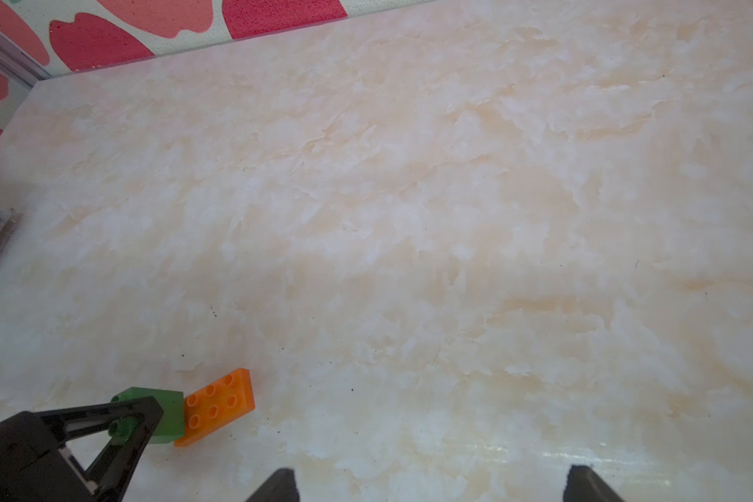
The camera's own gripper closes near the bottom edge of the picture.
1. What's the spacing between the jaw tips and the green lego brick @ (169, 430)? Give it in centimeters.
It's 24.2cm.
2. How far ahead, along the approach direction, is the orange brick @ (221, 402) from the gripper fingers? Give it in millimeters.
Roughly 137mm ahead of the tips.
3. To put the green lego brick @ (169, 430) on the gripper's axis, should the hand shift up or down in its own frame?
You'd move down.
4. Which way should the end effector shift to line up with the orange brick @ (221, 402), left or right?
Left for the orange brick @ (221, 402).
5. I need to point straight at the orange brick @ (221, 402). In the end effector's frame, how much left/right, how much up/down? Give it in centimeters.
Go 16.0cm to the left and 10.0cm down.
